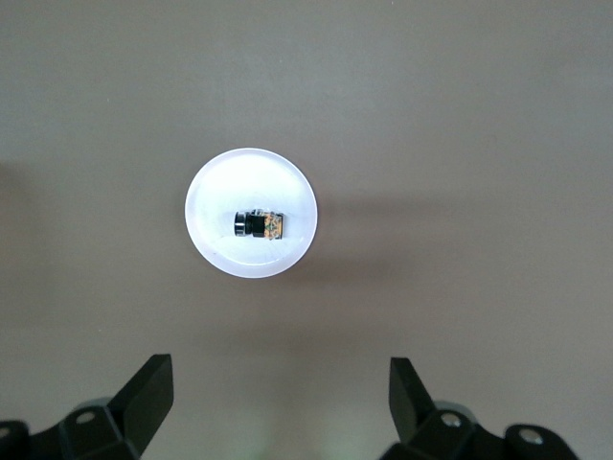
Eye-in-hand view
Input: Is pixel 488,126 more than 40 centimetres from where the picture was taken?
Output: yes
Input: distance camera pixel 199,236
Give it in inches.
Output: 21 inches
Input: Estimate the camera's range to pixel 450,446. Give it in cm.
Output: 10 centimetres
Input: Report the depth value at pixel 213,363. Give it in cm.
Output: 59 centimetres
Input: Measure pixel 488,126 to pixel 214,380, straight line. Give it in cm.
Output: 56 centimetres
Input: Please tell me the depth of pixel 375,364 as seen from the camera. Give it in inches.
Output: 23 inches
